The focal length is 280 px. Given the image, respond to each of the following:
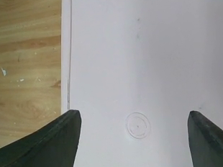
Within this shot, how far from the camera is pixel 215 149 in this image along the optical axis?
91 mm

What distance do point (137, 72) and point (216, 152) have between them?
16.8 centimetres

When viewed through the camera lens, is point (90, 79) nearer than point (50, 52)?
Yes

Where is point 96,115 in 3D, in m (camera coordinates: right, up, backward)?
(-0.014, -0.032, -0.285)

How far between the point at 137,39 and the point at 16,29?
266mm

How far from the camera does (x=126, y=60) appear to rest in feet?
0.844

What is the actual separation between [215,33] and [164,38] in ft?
0.142

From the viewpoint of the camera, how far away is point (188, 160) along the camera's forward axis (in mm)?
239

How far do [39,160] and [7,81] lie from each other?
411 millimetres

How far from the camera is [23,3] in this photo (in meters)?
0.434

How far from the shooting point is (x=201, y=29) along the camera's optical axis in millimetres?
216

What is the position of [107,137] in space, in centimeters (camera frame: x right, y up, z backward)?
(-0.3, -5.4, -28.2)

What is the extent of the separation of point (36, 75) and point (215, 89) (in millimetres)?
300

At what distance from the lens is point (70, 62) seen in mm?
294

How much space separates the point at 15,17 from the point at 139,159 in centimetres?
30.5

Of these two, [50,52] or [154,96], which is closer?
[154,96]

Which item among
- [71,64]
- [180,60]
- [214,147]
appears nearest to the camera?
[214,147]

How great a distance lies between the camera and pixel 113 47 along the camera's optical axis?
263 mm

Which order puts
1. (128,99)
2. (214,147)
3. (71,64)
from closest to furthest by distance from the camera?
(214,147) → (128,99) → (71,64)

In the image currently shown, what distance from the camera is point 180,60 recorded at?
0.229 metres

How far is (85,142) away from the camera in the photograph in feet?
0.978

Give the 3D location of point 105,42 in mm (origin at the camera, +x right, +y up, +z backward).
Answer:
(-5, 39, -267)

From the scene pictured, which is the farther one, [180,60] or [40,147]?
[180,60]
